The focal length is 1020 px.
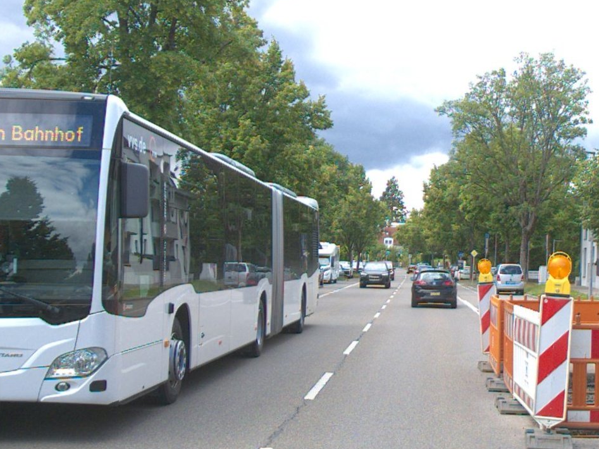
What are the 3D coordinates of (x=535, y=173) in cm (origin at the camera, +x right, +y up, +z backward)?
(1653, 343, -7052)

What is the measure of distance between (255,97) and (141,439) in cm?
4046

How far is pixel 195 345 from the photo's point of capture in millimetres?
11994

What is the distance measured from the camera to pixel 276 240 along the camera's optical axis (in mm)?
18799

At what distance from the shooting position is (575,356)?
896cm

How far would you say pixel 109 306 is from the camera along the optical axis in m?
9.57

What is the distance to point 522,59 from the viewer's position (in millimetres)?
68685

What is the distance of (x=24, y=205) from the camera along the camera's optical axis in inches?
388

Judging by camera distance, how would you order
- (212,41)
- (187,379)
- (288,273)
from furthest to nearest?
1. (212,41)
2. (288,273)
3. (187,379)

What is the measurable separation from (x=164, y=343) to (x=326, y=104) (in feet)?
136

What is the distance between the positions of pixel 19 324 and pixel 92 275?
0.78 meters

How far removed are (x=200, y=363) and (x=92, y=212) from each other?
10.5 ft

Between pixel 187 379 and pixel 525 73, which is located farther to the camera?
pixel 525 73

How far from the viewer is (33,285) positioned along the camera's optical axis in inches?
401

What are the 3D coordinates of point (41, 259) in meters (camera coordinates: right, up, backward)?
(-2.91, -0.39, -11.98)

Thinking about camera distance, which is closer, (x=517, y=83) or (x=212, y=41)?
(x=212, y=41)

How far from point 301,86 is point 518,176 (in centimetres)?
2392

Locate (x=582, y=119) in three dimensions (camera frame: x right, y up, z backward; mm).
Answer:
(18906, 6750, -66947)

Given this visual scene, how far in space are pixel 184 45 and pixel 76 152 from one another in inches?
1087

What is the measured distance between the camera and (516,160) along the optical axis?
69.4 m

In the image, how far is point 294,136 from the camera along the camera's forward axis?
4967 cm

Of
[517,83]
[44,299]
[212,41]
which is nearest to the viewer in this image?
[44,299]

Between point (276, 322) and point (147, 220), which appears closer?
point (147, 220)
